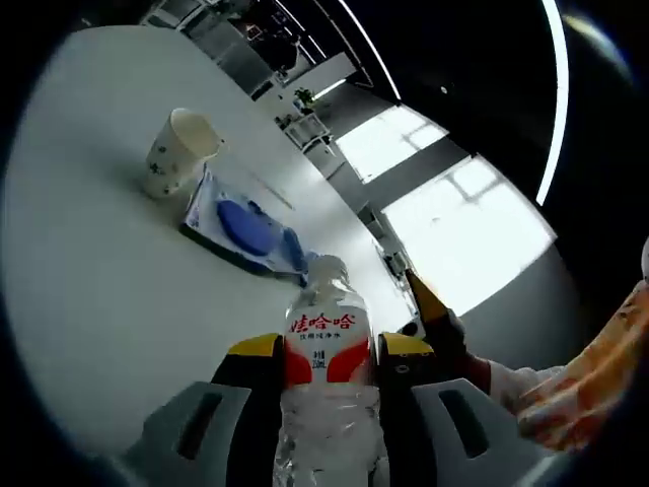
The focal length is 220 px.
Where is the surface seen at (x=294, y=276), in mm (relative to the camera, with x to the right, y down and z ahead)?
(-60, 58, 351)

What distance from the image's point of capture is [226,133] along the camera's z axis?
0.390m

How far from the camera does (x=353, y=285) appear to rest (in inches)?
23.88

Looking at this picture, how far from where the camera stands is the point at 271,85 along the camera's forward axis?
7.402 feet

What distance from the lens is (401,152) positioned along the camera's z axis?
3.300 meters

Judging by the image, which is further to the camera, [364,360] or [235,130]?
[235,130]

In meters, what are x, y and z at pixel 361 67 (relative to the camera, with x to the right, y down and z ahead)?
(0.787, -4.450, 4.102)

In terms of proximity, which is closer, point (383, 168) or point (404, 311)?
point (404, 311)

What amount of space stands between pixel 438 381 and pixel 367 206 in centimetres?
256.6

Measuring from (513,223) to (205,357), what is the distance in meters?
2.948

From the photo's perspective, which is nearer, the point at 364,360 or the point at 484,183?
the point at 364,360

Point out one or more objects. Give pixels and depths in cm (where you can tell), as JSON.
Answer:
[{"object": "bottle", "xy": [327, 350], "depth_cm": 8.3}, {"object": "table", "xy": [91, 294]}]

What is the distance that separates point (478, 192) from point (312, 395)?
10.150ft

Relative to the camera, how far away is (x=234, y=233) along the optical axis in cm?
25.2

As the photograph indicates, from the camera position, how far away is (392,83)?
10.992 ft

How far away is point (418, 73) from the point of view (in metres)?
2.697

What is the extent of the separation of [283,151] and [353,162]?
3272mm

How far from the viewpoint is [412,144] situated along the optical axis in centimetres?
326.2
